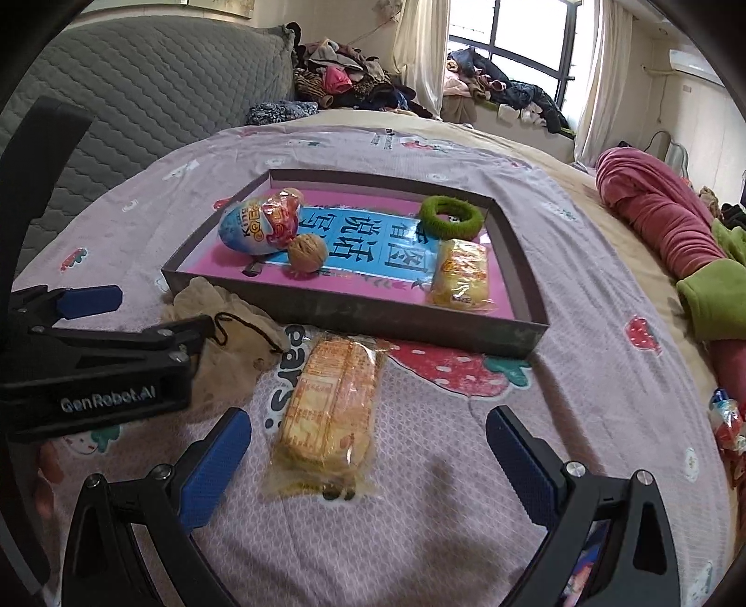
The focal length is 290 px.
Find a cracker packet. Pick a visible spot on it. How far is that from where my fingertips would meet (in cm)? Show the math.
Where the fingertips would meet: at (372, 405), depth ≈ 12.9 cm
Cracker packet: at (322, 449), depth ≈ 11.2 cm
Ahead = object depth - fingertip depth = 11.2 - 12.9 = -1.7 cm
Right of the fingertips ≈ -2.1 cm
Down from the fingertips ≈ 1.6 cm
Straight-line distance = sqrt(ahead^2 + right^2 + down^2) = sqrt((-1.7)^2 + (-2.1)^2 + 1.6^2) = 3.1 cm
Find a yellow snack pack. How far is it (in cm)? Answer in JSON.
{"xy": [459, 283], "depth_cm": 19.5}
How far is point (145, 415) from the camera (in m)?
0.074
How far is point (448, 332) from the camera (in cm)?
18.6
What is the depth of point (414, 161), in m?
0.452
